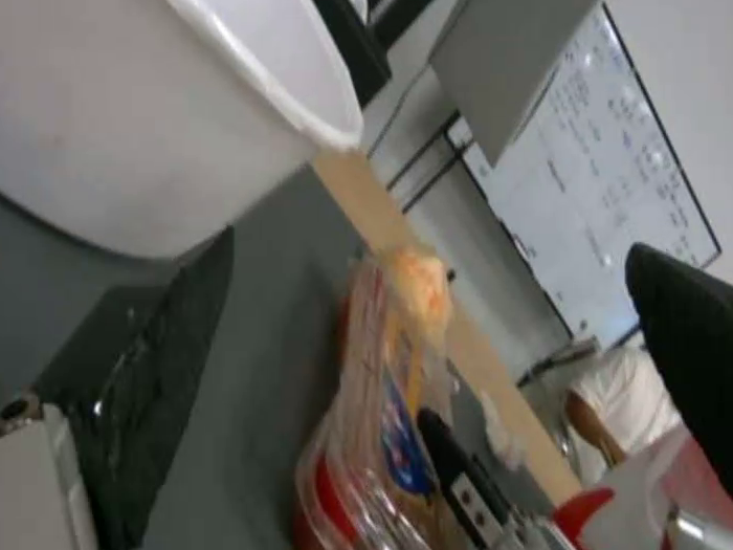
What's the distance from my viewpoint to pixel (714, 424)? About 95 mm
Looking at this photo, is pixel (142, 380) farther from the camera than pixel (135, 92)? No
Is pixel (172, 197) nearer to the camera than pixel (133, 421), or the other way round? Pixel (133, 421)
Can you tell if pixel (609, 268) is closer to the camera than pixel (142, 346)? No
